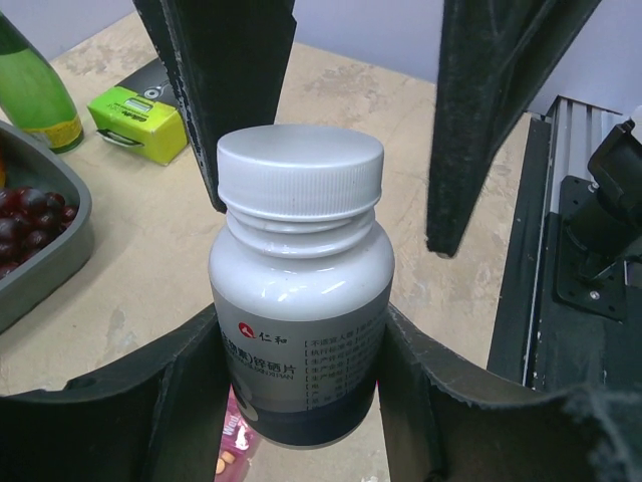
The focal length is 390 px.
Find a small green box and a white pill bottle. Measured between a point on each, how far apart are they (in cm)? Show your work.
Small green box: at (136, 115), depth ≈ 45.0 cm
White pill bottle: at (302, 258), depth ≈ 8.8 cm
Difference in the image plane ≈ 26.3 cm
Depth difference = 45.0 − 8.8 = 36.2 cm
Total distance = √(difference in the image plane² + depth difference²) = √(26.3² + 36.2²) = 44.7 cm
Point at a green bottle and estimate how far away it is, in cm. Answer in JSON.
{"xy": [36, 102], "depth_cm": 42.6}
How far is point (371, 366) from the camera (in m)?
0.115
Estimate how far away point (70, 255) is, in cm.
35.5
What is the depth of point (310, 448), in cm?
12.3
